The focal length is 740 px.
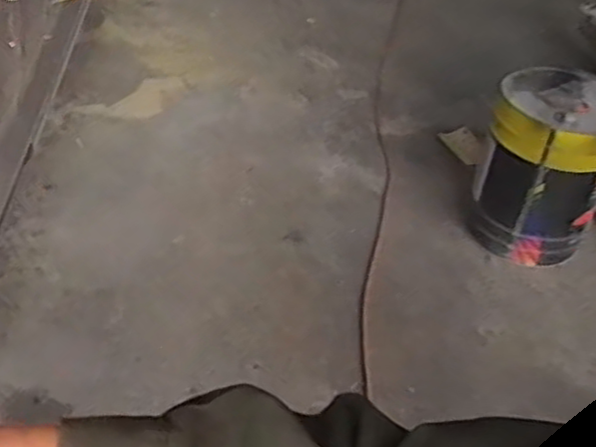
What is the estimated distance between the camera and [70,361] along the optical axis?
4.204 ft

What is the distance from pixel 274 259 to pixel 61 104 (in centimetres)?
75.6

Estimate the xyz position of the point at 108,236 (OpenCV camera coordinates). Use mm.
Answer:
(-397, 26, 1529)

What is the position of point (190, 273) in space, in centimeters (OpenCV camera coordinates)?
(-21.7, 10.0, 148.3)

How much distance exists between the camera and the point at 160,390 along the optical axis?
1.248 metres

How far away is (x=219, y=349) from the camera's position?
4.349 ft

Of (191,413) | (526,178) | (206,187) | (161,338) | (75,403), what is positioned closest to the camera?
(191,413)

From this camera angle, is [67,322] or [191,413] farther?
[67,322]

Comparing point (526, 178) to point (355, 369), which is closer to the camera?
point (355, 369)

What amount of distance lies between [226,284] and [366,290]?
0.284 metres

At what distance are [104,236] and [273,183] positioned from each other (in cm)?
43.6

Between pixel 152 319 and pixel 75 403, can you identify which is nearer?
pixel 75 403

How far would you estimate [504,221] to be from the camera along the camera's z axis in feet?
5.273

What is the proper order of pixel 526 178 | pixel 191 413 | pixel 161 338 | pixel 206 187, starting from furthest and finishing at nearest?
pixel 206 187, pixel 526 178, pixel 161 338, pixel 191 413

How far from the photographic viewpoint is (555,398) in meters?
1.393

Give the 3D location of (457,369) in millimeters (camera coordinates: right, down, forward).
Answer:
(298, 273, 1388)

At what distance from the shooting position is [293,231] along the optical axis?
1.650 metres

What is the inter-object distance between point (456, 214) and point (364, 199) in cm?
21.8

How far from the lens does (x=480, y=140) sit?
6.597ft

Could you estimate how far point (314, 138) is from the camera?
6.441ft

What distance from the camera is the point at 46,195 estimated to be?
5.276 ft

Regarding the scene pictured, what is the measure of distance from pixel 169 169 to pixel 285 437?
1.455 m

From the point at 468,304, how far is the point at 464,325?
59mm
